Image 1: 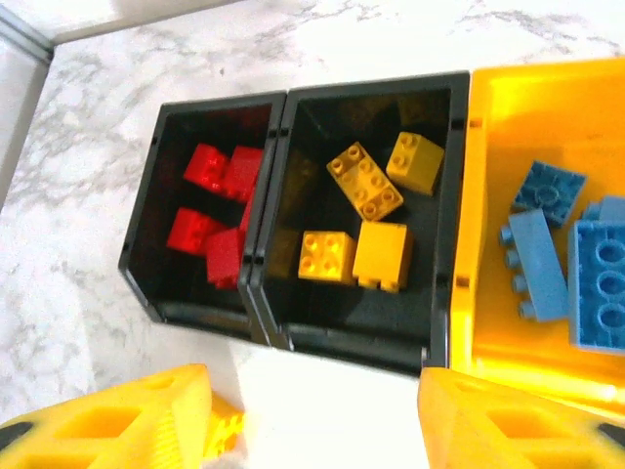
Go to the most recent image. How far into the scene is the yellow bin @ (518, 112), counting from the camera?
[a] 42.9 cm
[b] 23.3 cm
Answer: b
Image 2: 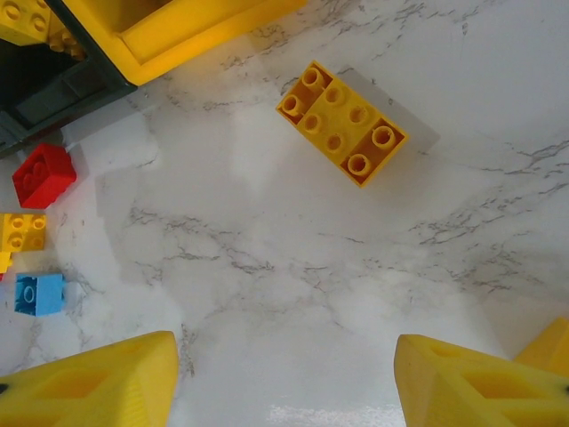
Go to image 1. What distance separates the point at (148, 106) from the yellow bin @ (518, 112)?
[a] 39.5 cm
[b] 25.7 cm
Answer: a
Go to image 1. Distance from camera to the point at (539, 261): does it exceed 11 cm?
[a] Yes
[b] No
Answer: a
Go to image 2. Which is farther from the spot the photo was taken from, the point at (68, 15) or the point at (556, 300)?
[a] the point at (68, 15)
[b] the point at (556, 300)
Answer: a
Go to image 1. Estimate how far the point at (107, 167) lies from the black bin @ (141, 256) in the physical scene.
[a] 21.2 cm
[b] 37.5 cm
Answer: a
